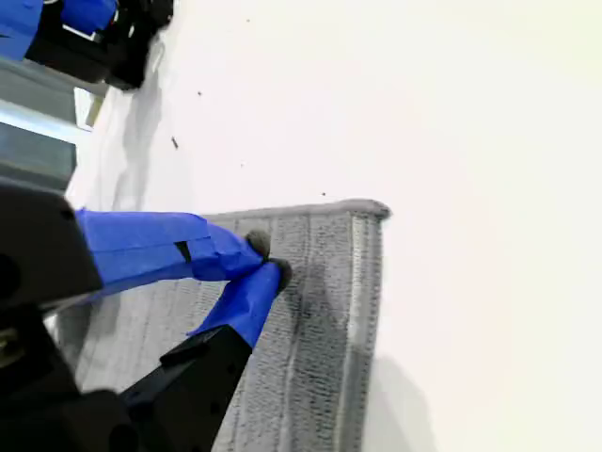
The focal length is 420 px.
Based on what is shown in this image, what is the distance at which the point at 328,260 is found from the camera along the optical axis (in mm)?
145

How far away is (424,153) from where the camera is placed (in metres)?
0.126

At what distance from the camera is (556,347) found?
9.2 centimetres

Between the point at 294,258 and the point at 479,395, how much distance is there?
0.251ft

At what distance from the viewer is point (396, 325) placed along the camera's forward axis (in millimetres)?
123

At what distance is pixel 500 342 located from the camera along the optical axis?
0.100m

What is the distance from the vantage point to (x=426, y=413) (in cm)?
11.1

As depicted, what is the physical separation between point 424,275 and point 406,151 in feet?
0.127

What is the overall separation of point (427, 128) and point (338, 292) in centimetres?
5.8

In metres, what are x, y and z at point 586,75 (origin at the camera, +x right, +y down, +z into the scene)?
(0.065, -0.034, 0.098)

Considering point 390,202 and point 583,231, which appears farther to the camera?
point 390,202

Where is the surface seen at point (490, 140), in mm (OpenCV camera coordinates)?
(49, -22, 112)

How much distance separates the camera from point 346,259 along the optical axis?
0.455 ft

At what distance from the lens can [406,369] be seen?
117 millimetres

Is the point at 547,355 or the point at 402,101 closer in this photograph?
the point at 547,355

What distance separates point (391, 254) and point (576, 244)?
4.8 cm

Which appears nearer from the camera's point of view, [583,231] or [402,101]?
[583,231]
